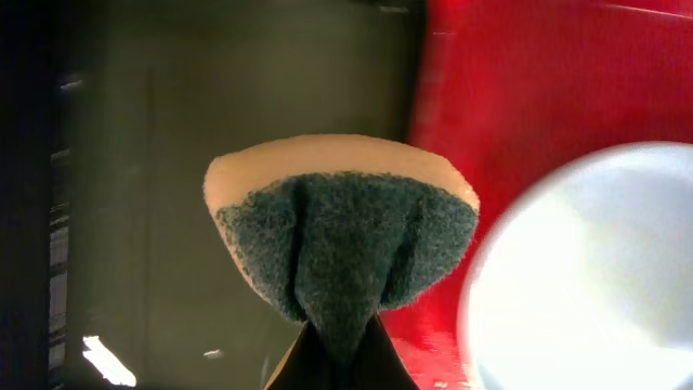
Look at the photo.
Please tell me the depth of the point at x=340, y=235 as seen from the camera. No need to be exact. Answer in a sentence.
The distance from the camera to the point at x=340, y=235 comes out to 7 cm.
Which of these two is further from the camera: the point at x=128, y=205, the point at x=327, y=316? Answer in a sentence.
As for the point at x=128, y=205 and the point at x=327, y=316, the farther away is the point at x=128, y=205.
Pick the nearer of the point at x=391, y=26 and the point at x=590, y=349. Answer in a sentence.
Looking at the point at x=391, y=26 and the point at x=590, y=349, what sits nearer the lens is the point at x=391, y=26.
